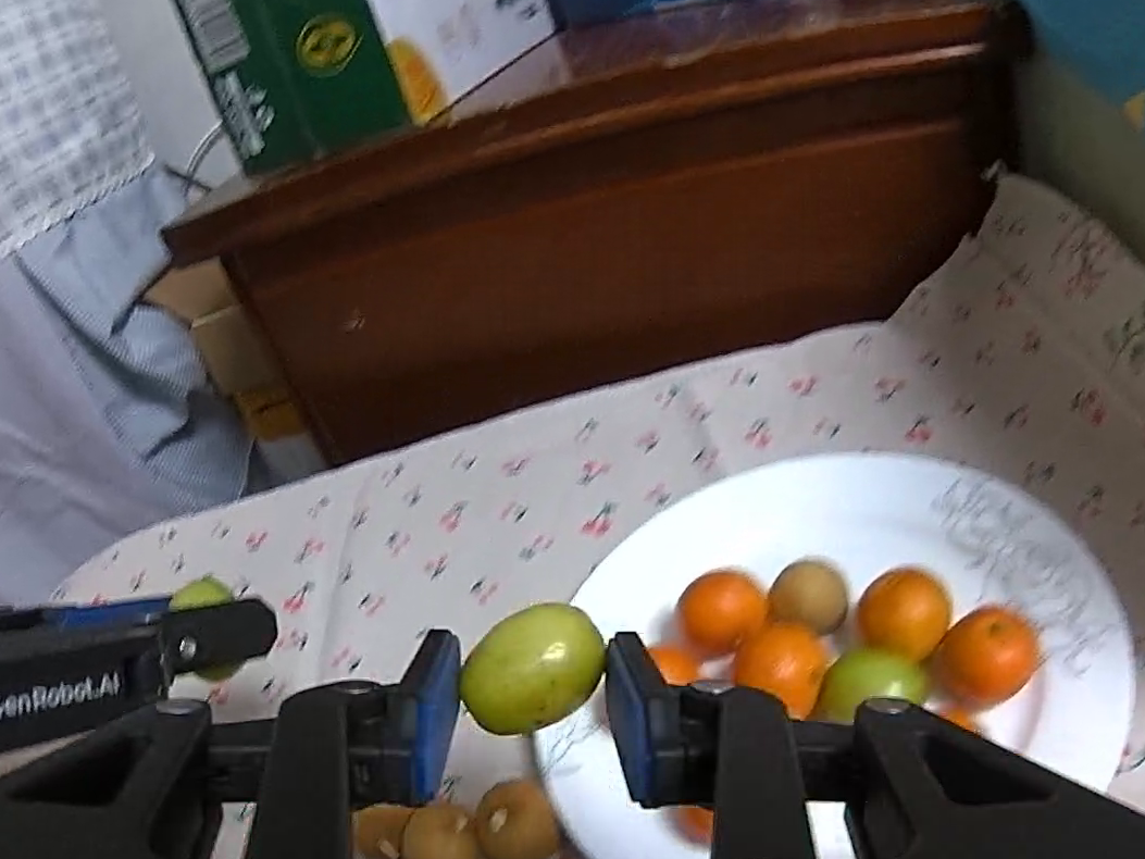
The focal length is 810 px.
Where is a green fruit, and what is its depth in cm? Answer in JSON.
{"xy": [536, 663], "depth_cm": 13.9}
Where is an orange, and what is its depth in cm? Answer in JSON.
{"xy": [905, 610], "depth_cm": 23.5}
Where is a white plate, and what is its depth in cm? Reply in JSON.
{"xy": [868, 517], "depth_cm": 30.3}
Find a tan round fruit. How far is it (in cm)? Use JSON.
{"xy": [518, 825], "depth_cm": 23.1}
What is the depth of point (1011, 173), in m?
0.359
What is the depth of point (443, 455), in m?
0.443
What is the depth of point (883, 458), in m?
0.316
